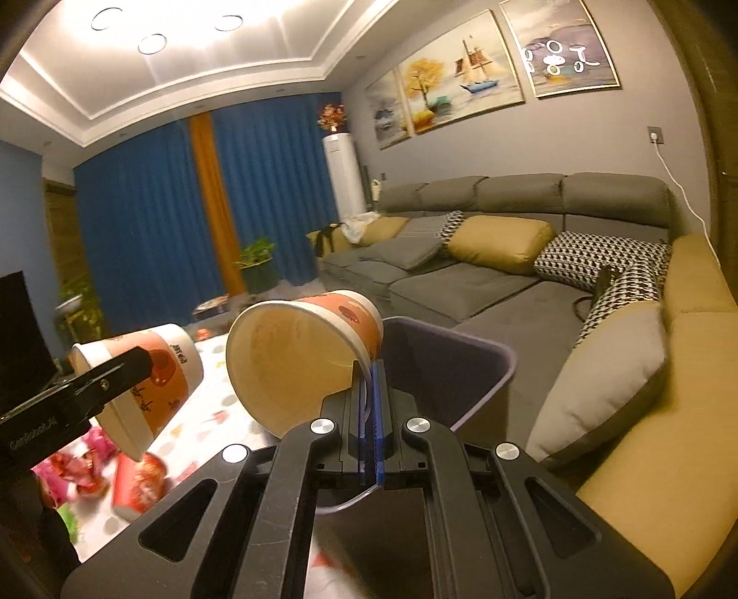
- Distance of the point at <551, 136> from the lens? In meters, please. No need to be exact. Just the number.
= 1.24
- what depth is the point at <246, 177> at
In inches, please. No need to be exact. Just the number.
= 115
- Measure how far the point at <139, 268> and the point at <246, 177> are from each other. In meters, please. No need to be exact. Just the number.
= 1.69
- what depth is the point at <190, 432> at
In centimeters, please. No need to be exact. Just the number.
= 33
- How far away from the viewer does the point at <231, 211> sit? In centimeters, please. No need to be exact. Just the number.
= 293
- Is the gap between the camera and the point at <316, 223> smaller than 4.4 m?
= yep
